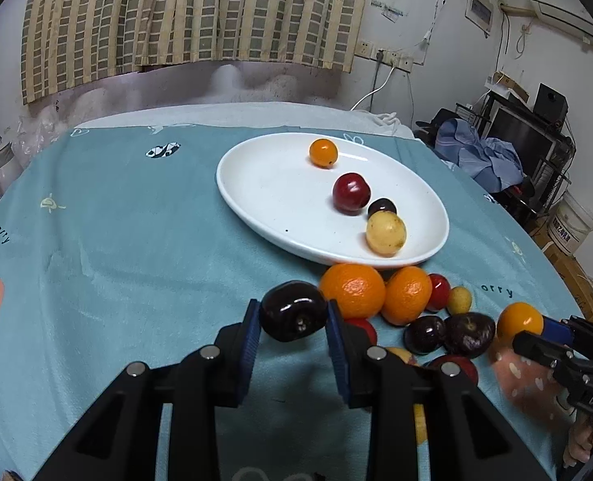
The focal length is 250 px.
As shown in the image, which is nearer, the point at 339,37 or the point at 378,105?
the point at 339,37

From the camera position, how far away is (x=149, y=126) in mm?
394

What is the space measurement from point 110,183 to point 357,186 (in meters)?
0.290

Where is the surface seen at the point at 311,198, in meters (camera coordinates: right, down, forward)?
(0.016, -0.046, 0.270)

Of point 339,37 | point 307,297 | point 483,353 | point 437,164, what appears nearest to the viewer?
point 307,297

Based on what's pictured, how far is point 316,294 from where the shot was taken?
4.41 inches

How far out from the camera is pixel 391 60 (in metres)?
0.918

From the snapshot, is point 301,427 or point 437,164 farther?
point 437,164

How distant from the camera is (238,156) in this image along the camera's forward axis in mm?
273

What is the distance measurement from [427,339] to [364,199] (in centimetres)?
15.0

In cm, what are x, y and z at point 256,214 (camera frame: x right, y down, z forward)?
(-3.7, -2.5, 22.9)

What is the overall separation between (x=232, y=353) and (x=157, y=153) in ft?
1.068

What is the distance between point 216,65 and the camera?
31.01 inches

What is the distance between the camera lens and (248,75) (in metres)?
0.858

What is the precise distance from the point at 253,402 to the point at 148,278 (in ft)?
0.388

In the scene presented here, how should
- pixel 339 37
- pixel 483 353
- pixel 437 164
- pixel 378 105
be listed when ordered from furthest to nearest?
1. pixel 378 105
2. pixel 339 37
3. pixel 437 164
4. pixel 483 353

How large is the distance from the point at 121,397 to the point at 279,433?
0.095m

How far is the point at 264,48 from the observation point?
72.2cm

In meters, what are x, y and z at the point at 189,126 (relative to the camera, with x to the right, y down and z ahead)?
(-0.193, -0.208, 0.393)

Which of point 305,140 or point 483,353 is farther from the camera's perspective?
point 305,140

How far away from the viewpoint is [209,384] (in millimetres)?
65

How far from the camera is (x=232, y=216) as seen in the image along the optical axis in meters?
0.231

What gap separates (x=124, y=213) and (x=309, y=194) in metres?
0.202
